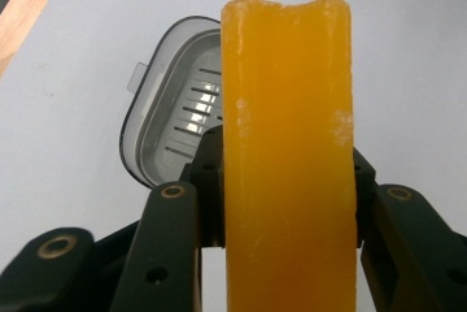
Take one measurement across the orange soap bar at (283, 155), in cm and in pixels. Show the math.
True size ≈ 3.4 cm
Opposite edges: (225, 157), (352, 154)
Size in the image = √((352 - 225)² + (157 - 154)²) = 127 px
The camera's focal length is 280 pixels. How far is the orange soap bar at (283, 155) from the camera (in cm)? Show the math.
Depth = focal length · true size / size in the image = 280 · 3.4 / 127 = 7.5 cm
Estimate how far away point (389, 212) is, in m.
0.07
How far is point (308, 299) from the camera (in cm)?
7.4
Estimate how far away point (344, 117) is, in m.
0.07
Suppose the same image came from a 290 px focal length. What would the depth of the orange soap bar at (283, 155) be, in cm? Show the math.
Depth = focal length · true size / size in the image = 290 · 3.4 / 127 = 7.8 cm
